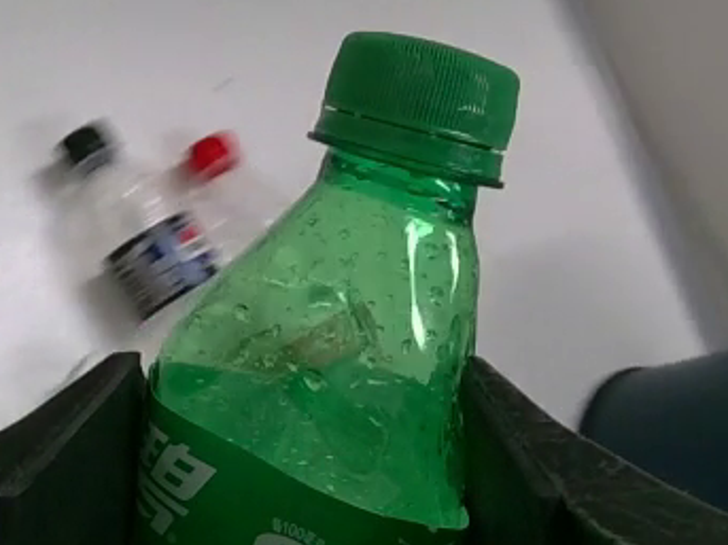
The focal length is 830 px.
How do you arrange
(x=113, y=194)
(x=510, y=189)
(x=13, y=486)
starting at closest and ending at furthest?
1. (x=13, y=486)
2. (x=113, y=194)
3. (x=510, y=189)

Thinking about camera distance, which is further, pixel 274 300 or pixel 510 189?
pixel 510 189

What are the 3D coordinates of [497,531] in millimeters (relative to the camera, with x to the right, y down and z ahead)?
(17, 32, 104)

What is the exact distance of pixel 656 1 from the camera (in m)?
0.857

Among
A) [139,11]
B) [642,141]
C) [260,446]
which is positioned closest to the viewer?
[260,446]

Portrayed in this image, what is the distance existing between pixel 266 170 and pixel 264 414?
0.464m

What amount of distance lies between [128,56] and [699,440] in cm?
46.1

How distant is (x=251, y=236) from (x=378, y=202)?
0.421 metres

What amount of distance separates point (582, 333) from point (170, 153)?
0.379 metres

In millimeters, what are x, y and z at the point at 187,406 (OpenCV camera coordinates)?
(-26, 19, 120)

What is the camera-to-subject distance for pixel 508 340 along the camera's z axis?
2.148 feet

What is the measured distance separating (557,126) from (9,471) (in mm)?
740

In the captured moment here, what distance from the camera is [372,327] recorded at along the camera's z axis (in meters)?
0.122

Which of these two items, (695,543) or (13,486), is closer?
(695,543)

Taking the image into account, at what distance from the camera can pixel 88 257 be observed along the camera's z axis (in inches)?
18.67

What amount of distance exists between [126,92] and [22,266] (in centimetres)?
13.8

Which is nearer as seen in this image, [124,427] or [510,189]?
[124,427]

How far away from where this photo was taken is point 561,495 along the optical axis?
0.274ft

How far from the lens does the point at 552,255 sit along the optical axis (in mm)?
718

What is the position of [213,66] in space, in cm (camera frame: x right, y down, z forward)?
(-10.4, -14.2, 57.0)

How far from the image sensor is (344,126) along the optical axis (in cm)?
13.2

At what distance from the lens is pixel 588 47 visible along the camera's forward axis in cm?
86.1

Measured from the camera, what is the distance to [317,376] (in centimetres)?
11.8
